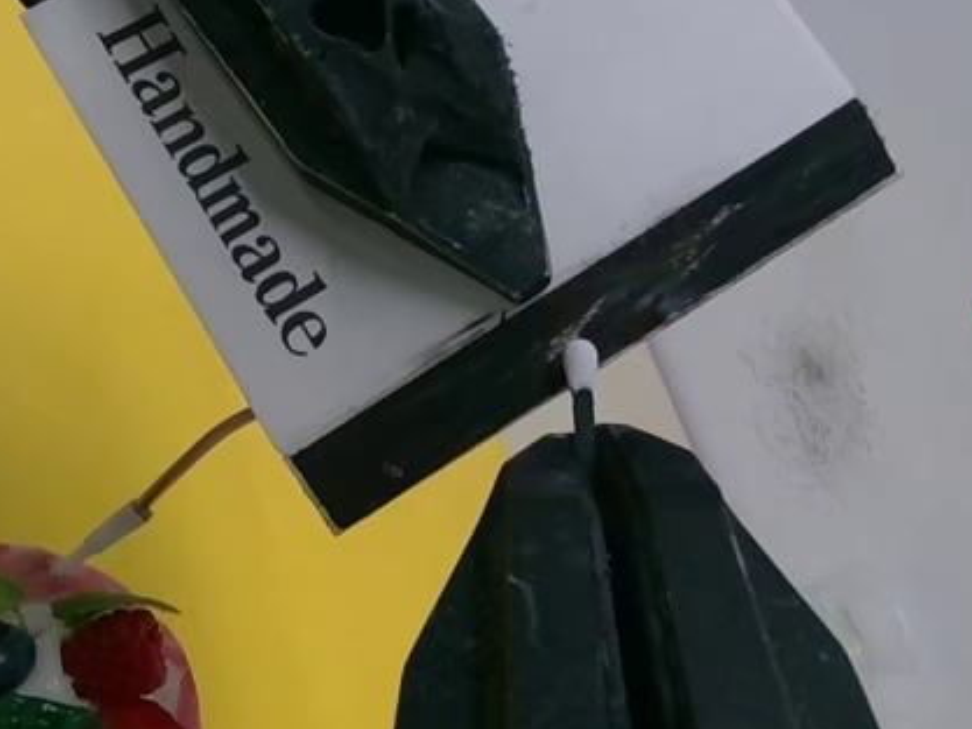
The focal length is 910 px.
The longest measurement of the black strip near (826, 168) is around 8.5 centimeters.
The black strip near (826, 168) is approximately 1.1 centimeters in width.
